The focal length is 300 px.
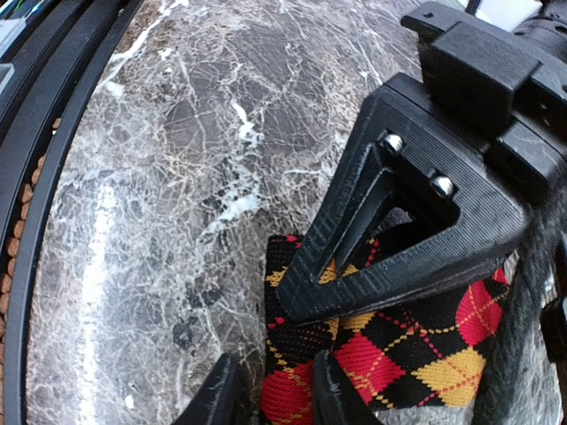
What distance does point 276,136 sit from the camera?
0.502 feet

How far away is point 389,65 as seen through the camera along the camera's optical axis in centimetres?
23.0

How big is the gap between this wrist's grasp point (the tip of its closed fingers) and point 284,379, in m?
0.006

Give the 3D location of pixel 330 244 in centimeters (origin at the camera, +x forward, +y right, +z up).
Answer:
(9.5, 1.8, -1.0)

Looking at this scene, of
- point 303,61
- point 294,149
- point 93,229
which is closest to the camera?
point 93,229

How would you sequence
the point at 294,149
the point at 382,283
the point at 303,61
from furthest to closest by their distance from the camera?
the point at 303,61
the point at 294,149
the point at 382,283

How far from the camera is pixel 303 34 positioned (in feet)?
0.68

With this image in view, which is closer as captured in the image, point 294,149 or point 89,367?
point 89,367

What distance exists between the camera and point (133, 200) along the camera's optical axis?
11.6 centimetres

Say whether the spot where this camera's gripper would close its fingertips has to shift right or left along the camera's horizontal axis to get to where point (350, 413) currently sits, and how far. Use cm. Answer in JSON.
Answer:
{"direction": "right", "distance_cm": 1.7}

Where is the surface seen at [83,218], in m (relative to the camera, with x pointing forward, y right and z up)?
(0.106, -0.077, -0.002)

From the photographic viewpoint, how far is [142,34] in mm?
158

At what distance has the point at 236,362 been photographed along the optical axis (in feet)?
0.33

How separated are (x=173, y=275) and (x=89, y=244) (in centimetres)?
3.6

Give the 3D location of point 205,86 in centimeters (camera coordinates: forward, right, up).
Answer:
(15.4, -3.8, 6.9)

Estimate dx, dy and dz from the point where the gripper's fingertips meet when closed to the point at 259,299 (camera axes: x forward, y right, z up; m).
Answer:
(0.022, -0.007, 0.018)

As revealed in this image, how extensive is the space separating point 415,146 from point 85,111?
5.72 inches

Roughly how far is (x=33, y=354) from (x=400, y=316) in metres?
0.15

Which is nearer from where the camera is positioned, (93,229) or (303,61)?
(93,229)

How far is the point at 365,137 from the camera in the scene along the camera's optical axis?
0.302 feet

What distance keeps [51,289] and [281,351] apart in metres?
0.09

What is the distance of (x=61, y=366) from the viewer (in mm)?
81

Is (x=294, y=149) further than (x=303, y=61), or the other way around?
(x=303, y=61)

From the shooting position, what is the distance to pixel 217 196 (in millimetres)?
129

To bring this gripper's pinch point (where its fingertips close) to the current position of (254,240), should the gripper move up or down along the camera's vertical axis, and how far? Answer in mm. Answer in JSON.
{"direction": "up", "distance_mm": 41}

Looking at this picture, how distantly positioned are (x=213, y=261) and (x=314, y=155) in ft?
0.25

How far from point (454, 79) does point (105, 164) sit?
0.13 metres
